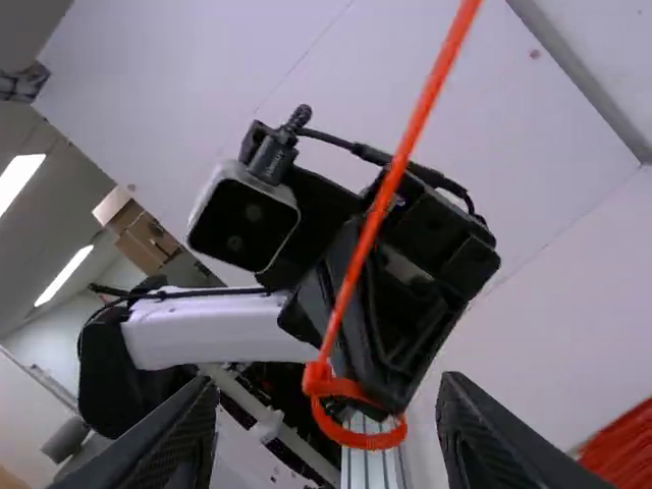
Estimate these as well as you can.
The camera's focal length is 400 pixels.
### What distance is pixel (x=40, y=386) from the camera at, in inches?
145.0

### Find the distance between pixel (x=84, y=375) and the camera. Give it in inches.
13.1

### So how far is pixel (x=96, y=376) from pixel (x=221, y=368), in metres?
0.901

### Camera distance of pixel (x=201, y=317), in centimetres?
31.5

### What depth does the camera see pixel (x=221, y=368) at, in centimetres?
118.9

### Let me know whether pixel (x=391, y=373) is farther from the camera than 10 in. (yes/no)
no

